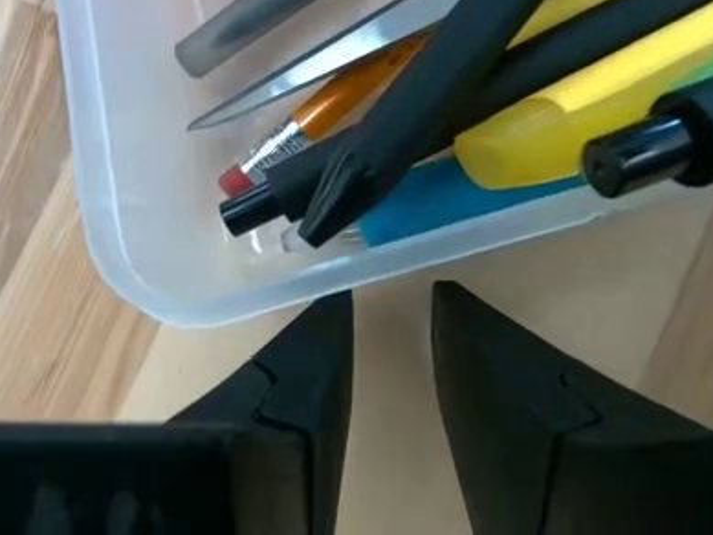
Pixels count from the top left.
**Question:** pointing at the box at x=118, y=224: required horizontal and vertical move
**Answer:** 2.2 in left and 0.4 in up.

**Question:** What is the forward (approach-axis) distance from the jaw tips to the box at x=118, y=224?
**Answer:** The box at x=118, y=224: 0.8 in.

